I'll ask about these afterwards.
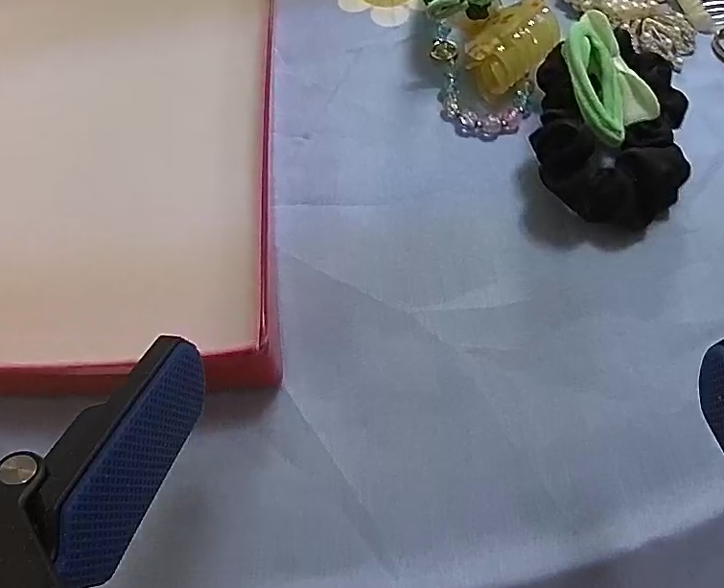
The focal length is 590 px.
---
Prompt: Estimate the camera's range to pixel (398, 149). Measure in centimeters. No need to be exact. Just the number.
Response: 21

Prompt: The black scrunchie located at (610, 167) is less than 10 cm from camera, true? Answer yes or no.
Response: no

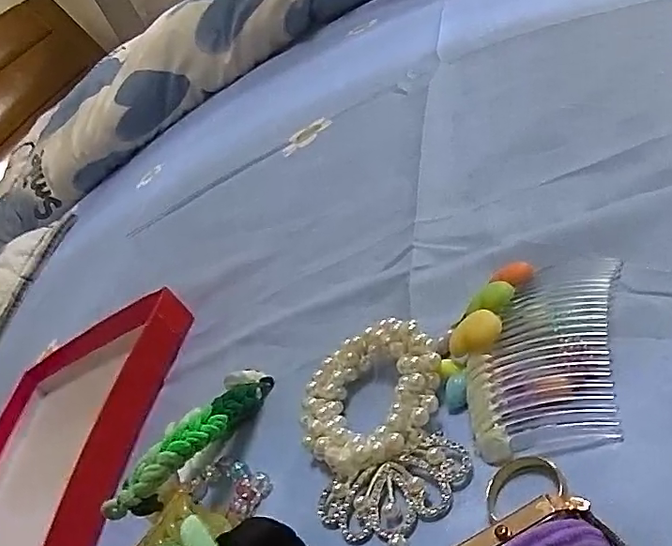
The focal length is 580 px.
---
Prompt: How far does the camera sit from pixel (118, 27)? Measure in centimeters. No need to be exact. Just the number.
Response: 170

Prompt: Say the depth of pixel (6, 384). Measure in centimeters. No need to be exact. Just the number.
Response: 57

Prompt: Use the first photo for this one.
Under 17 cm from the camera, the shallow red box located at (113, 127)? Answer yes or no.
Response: no

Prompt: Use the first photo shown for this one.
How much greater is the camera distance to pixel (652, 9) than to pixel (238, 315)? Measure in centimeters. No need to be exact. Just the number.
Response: 4

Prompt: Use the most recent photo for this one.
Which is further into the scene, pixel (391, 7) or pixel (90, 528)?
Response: pixel (391, 7)

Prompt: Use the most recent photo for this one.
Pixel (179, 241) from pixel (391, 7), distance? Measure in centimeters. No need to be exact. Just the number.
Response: 46

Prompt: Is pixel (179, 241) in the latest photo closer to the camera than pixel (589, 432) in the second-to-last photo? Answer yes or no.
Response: no

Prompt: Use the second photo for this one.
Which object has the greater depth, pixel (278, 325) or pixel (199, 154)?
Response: pixel (199, 154)

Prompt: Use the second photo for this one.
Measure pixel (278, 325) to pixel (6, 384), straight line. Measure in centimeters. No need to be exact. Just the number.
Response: 45

